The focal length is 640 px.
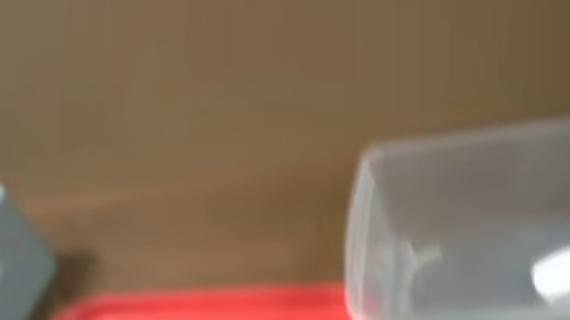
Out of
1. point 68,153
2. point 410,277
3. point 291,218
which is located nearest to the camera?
point 410,277

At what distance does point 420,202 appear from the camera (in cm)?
51.5

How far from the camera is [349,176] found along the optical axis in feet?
2.18

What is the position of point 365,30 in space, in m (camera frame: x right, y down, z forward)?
(0.080, -0.128, 0.638)

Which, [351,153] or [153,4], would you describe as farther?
[351,153]

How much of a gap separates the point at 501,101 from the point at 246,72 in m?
0.27

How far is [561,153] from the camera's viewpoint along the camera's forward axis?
1.543 feet

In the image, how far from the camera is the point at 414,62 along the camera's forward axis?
0.65 metres

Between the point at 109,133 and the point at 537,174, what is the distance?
1.526 ft

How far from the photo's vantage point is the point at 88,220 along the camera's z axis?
2.388ft

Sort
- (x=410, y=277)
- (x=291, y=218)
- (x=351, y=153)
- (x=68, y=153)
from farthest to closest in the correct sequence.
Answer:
(x=68, y=153) > (x=351, y=153) > (x=291, y=218) > (x=410, y=277)

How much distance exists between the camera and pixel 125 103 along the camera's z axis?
0.71 m

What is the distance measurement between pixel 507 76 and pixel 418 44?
9.9 cm

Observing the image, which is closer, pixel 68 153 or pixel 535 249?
pixel 535 249

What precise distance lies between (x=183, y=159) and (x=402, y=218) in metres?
0.31

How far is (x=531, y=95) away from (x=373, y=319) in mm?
397

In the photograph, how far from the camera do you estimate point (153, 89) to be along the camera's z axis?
698 millimetres

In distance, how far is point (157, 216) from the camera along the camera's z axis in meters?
0.70

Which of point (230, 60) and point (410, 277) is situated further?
point (230, 60)

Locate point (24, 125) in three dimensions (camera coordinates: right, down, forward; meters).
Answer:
(-0.295, -0.039, 0.741)

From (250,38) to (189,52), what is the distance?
2.62 inches

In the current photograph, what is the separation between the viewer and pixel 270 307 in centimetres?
52.9

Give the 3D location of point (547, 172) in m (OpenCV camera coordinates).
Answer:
(0.200, 0.010, 0.482)
